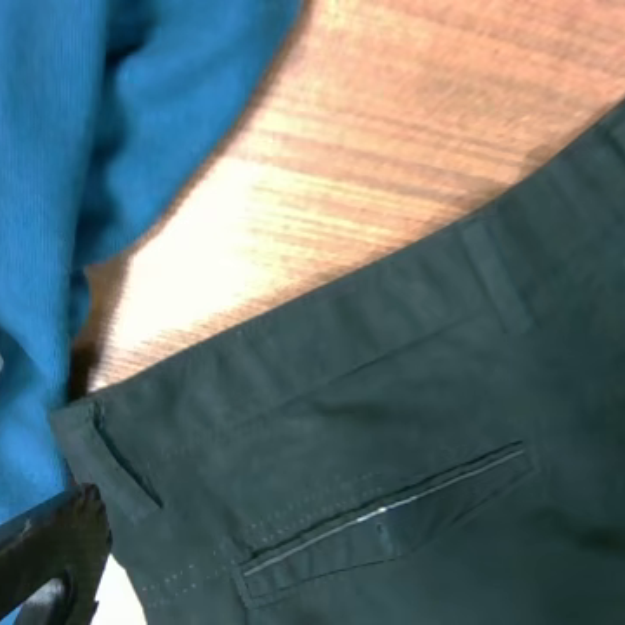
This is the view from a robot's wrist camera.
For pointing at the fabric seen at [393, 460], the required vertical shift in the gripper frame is down.
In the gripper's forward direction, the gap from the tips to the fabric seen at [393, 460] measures 11.5 centimetres.
